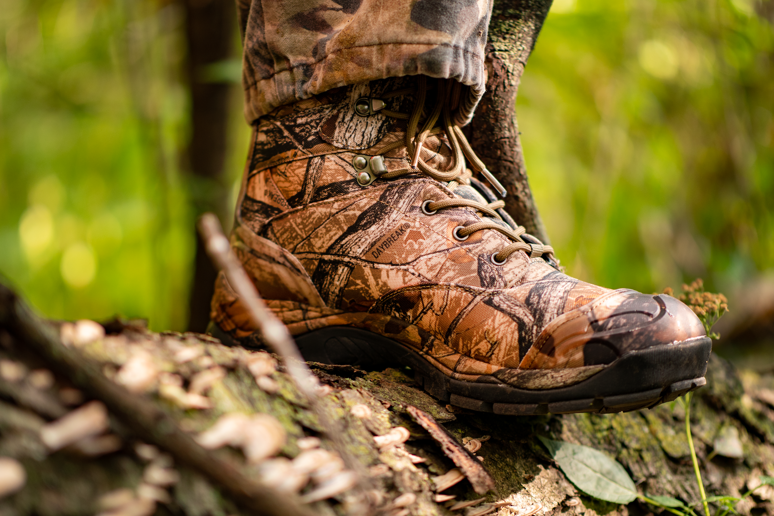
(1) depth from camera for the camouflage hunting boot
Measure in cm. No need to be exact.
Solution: 40 cm
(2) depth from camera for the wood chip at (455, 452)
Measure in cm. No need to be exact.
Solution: 34 cm
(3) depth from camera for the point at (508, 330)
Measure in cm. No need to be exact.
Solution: 38 cm
